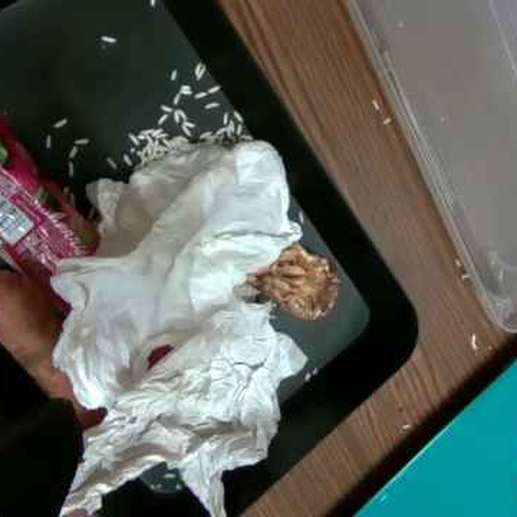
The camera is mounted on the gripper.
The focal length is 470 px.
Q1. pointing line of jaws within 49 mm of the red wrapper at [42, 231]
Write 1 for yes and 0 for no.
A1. 0

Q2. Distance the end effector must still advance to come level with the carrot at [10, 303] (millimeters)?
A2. Roughly 102 mm.

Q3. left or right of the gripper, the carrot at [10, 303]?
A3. Left.

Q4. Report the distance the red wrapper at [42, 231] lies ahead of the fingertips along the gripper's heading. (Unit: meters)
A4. Roughly 0.103 m.

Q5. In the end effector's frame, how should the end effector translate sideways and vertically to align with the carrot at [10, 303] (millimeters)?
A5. Left by 128 mm and down by 34 mm.

